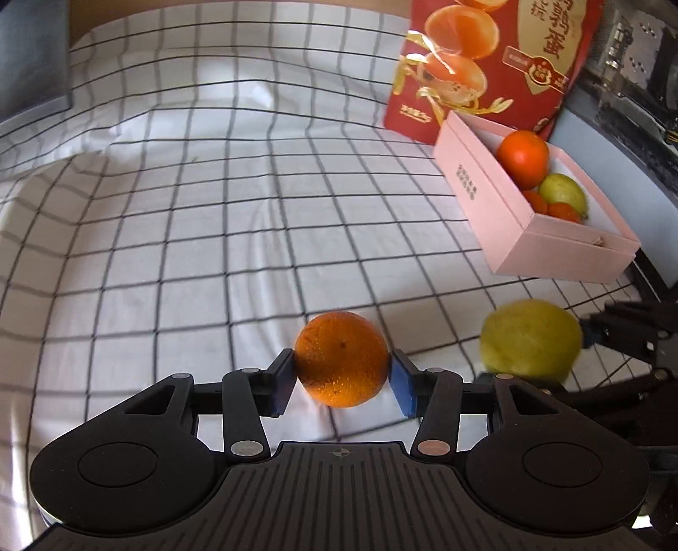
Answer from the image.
Operator: What distance separates the spot at pixel (530, 396) from the camera?
Robot: Roughly 0.077 meters.
Operator: Please identify which of the spot at pixel (155, 165) and the spot at pixel (90, 266) is nearest the camera.
Robot: The spot at pixel (90, 266).
Operator: Tell me the distance from the viewpoint to the spot at pixel (380, 220).
Robot: Roughly 0.262 meters.
Operator: How far apart, point to point, are the spot at pixel (90, 266) and the spot at pixel (278, 194)?
Robot: Roughly 0.169 meters.
Operator: Need to know how much deeper the spot at pixel (278, 194) is than the spot at pixel (601, 324).
Robot: Roughly 0.113 meters.
Operator: What's the length of the vector from the spot at pixel (155, 165) to the spot at pixel (380, 220)?
Robot: Roughly 0.235 meters.
Operator: Work out how far the spot at pixel (601, 324) is from the spot at pixel (400, 202).
Robot: Roughly 0.201 meters.
